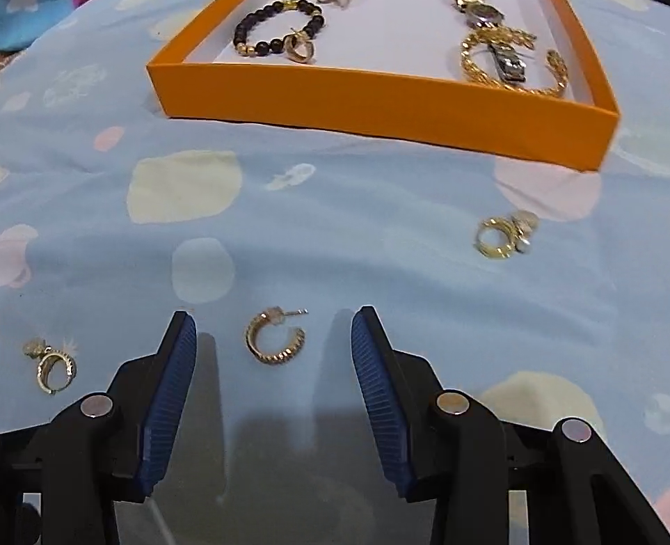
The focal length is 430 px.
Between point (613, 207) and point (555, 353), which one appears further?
point (613, 207)

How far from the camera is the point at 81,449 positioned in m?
0.063

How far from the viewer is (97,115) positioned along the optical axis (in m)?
0.208

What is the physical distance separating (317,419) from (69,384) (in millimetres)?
86

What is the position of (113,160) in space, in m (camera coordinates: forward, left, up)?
(0.184, 0.107, 0.053)

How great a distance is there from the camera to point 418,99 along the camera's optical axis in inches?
6.01

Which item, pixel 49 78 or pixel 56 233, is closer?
pixel 56 233

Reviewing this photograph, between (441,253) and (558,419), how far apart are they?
0.067 meters

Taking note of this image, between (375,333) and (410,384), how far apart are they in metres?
0.022

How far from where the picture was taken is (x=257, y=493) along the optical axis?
0.106 metres

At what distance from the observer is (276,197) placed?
0.529 feet

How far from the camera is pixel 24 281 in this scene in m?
0.149

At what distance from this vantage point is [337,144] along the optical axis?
17.3 centimetres

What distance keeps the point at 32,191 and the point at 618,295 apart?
0.866ft

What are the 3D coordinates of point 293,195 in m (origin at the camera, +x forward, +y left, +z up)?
(0.161, 0.015, 0.029)

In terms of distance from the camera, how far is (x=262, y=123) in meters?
0.184

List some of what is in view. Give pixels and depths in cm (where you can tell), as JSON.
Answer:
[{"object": "black bead bracelet", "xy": [277, 31]}, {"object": "pearl-drop earring", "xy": [51, 365], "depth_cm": 12.9}, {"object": "gold bangle", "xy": [557, 69]}, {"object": "gold hoop earring", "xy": [273, 341]}, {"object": "orange box", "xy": [378, 111], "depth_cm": 16.2}, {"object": "watch", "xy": [482, 17], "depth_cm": 21.9}]

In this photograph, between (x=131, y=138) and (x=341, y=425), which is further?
(x=131, y=138)
